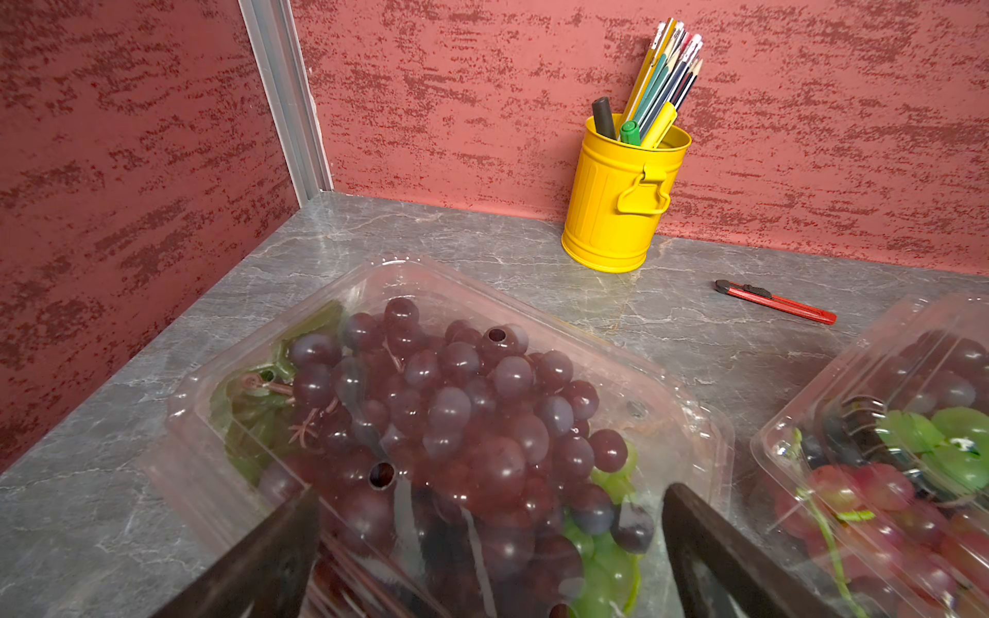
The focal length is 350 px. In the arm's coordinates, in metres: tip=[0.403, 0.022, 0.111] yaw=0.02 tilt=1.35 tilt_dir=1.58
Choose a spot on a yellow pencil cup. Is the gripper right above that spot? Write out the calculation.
Yellow pencil cup: pixel (623, 183)
Going straight down, the gripper lands at: (485, 539)
Gap right in the image ≈ 0.114 m
Gap up in the image ≈ 0.250 m
Image right, in the arm's axes = (cos(yaw), sin(yaw)) = (cos(0.02), sin(0.02)) = (1.000, 0.020)
Image up, in the arm's axes = (-sin(yaw), cos(yaw)) = (-0.020, 1.000)
Move = gap right * image right + gap up * image up = 0.114 * (1.000, 0.020) + 0.250 * (-0.020, 1.000) = (0.109, 0.252) m
Target = tip + move = (0.403, 0.022) + (0.109, 0.252) = (0.512, 0.274) m
Distance to move = sqrt(0.109^2 + 0.252^2) = 0.275 m
Lined up (within 0.02 m)? 0.275 >= 0.02, so no
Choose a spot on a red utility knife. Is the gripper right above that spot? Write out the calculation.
Red utility knife: pixel (750, 292)
Going straight down, the gripper lands at: (485, 539)
Gap right in the image ≈ 0.250 m
Gap up in the image ≈ 0.218 m
Image right, in the arm's axes = (cos(yaw), sin(yaw)) = (cos(0.02), sin(0.02)) = (1.000, 0.020)
Image up, in the arm's axes = (-sin(yaw), cos(yaw)) = (-0.020, 1.000)
Move = gap right * image right + gap up * image up = 0.250 * (1.000, 0.020) + 0.218 * (-0.020, 1.000) = (0.246, 0.223) m
Target = tip + move = (0.403, 0.022) + (0.246, 0.223) = (0.649, 0.245) m
Distance to move = sqrt(0.246^2 + 0.223^2) = 0.332 m
Lined up (within 0.02 m)? 0.332 >= 0.02, so no
